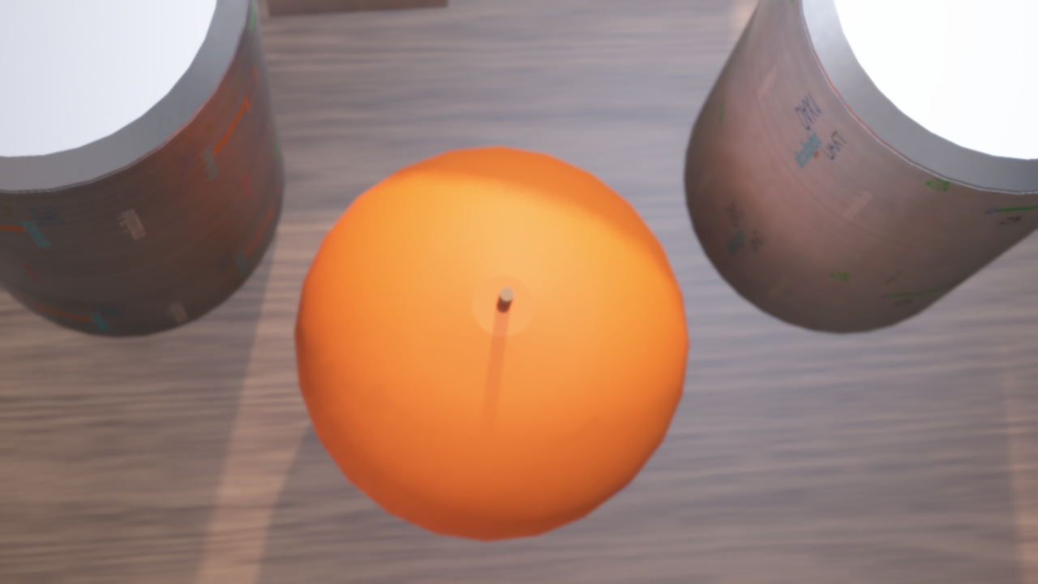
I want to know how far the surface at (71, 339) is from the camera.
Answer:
~390 mm
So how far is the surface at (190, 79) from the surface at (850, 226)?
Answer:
~117 mm
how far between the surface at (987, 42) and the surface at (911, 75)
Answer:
~13 mm
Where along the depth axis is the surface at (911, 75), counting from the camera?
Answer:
~286 mm
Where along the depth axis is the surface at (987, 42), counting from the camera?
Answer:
~288 mm
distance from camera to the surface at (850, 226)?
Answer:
~326 mm
